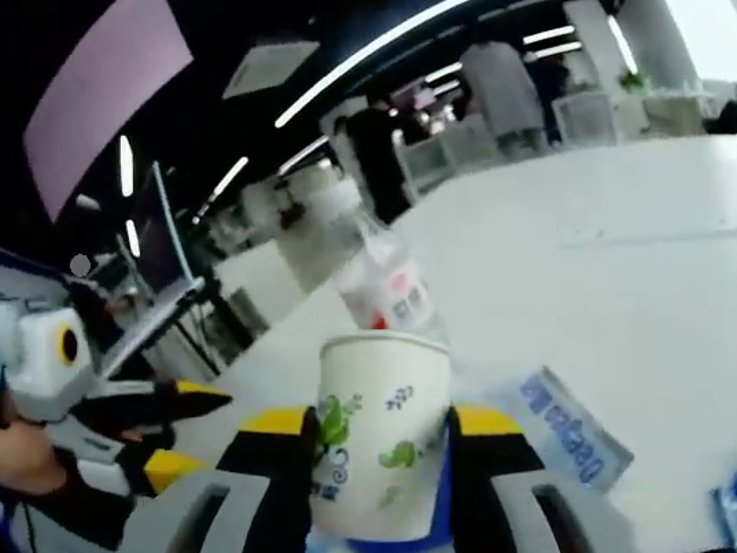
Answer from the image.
1. whether the paper cup near x=379, y=437 is farther from the viewer than the point at x=357, y=93
Write 1 for yes and 0 for no.
0
2. Which of the point at x=238, y=306 and the point at x=335, y=190 is at the front, depth-wise?
the point at x=335, y=190
3. Camera-to-point at x=161, y=334 range?
40.6 cm
4. Can you tell if the point at x=253, y=238 is closer to the camera than the point at x=579, y=384? Write 1 for yes and 0 for no.
0
5. How far away does the point at x=588, y=413 sit from the point where this was shot?
11.6 cm
6. Between the point at x=238, y=306 and the paper cup near x=379, y=437, what's the distance?
187.8 cm
7. What is the direct line distance between the point at x=588, y=413 and the point at x=335, y=190?
20.5 cm
